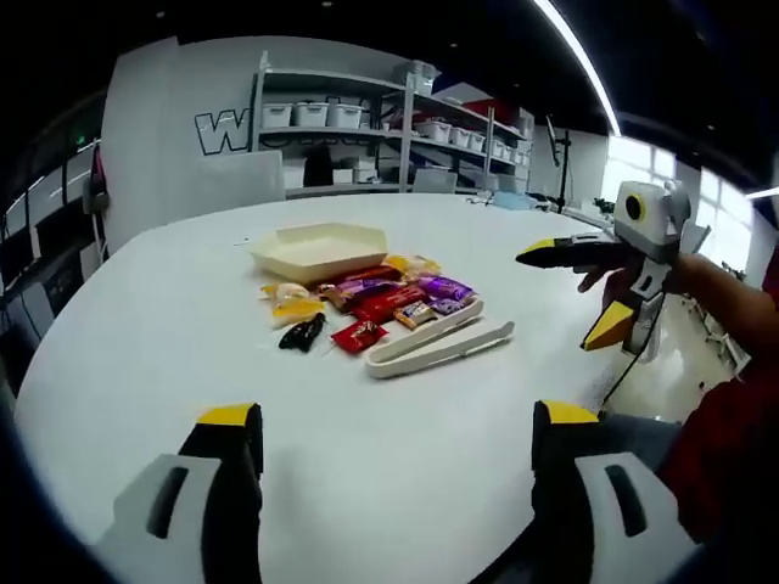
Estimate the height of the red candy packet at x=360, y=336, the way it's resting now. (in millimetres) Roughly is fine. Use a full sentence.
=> In this pose, the height of the red candy packet at x=360, y=336 is 15 mm.
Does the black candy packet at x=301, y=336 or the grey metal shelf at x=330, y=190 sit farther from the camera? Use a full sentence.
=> For the black candy packet at x=301, y=336 versus the grey metal shelf at x=330, y=190, the deeper object is the grey metal shelf.
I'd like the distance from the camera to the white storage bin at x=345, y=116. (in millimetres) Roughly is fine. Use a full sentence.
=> The range from the camera to the white storage bin at x=345, y=116 is 1869 mm.
